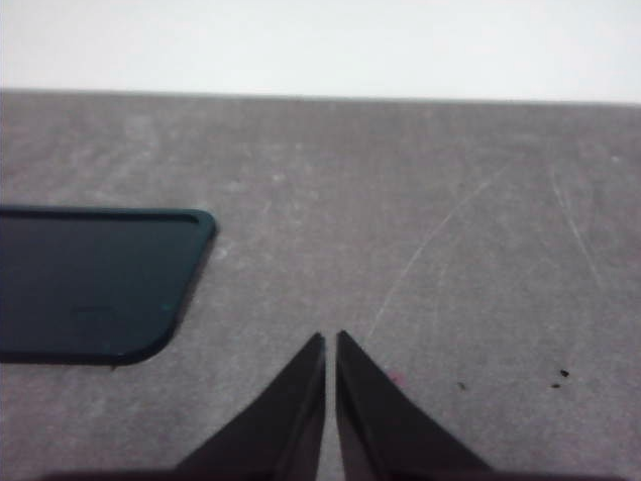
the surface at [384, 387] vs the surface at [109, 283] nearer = the surface at [384, 387]
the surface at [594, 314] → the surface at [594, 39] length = 0.48 m
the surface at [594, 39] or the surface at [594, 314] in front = the surface at [594, 314]
